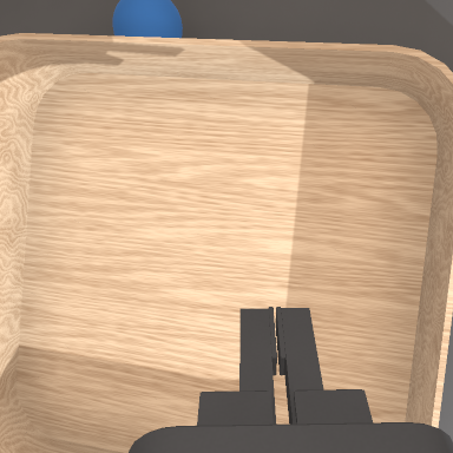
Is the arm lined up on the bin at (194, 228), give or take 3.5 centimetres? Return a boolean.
False
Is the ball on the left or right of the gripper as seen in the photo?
left
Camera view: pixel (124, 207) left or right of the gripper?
left
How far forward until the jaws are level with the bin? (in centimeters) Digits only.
12.0
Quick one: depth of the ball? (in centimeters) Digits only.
24.6
